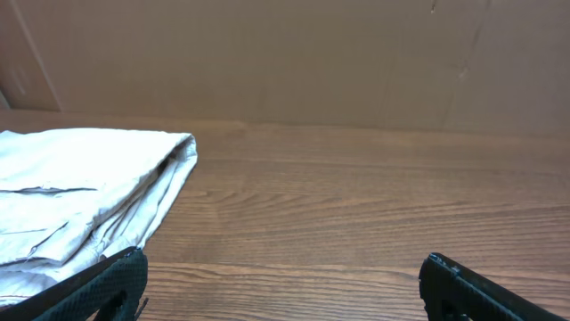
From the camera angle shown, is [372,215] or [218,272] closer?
[218,272]

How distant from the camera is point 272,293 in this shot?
272 mm

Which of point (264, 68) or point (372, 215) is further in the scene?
point (264, 68)

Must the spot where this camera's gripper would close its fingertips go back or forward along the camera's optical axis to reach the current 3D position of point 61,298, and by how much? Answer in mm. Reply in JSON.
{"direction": "back", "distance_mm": 35}

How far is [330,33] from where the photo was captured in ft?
1.71

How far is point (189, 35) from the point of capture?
0.52 meters

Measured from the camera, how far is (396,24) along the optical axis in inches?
20.23

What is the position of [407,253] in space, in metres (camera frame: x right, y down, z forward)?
(0.137, 0.104, 0.326)

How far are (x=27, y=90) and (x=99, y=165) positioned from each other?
1.192 ft

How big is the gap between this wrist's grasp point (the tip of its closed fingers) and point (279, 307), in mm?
192

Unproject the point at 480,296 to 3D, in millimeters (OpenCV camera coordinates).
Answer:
(46, 32, 68)

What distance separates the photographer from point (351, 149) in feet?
1.76

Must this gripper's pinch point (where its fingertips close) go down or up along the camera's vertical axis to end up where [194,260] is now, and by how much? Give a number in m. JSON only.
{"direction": "down", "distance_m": 0.069}

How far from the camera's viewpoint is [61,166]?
0.38 m

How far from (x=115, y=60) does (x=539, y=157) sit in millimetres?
836

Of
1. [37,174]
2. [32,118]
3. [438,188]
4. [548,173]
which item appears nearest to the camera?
[37,174]

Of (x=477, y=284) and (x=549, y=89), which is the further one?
(x=549, y=89)

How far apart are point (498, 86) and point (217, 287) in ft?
2.10

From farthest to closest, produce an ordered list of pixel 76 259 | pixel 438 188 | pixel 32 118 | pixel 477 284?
pixel 32 118 → pixel 438 188 → pixel 76 259 → pixel 477 284

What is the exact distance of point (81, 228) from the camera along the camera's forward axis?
0.27 meters

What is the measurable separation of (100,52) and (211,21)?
0.22 m

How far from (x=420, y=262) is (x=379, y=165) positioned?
20.7cm

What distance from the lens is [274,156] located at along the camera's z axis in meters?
0.50

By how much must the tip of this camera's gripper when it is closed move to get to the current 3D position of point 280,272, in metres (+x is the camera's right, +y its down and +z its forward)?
(-0.006, 0.078, 0.198)

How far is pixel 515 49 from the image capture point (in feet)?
1.78

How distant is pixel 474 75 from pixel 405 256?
43.9 centimetres

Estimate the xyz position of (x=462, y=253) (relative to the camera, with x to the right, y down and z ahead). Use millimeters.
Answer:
(203, 106, 331)
